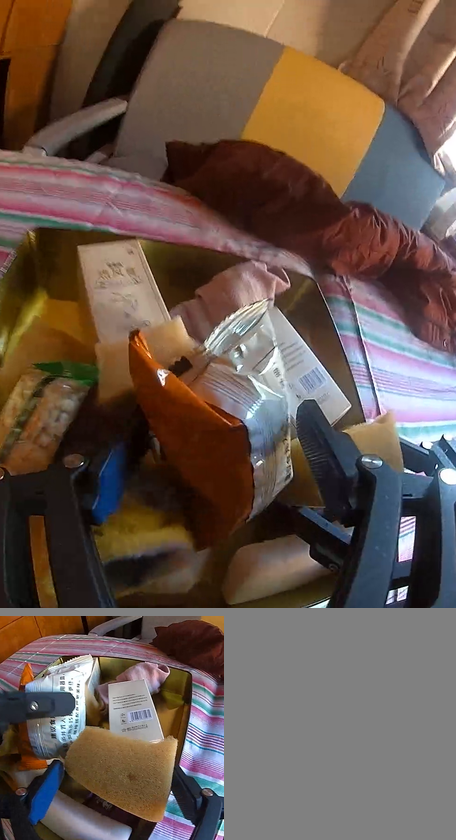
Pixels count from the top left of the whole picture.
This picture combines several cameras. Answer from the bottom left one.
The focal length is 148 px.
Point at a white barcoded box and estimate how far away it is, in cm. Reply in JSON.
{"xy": [134, 710], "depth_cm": 15.4}
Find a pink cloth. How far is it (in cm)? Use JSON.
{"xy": [145, 674], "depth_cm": 20.7}
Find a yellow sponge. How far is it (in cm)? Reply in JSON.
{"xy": [121, 768], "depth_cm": 9.6}
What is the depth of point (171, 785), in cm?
9.0
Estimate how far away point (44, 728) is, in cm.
11.5
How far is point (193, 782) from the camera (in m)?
0.075
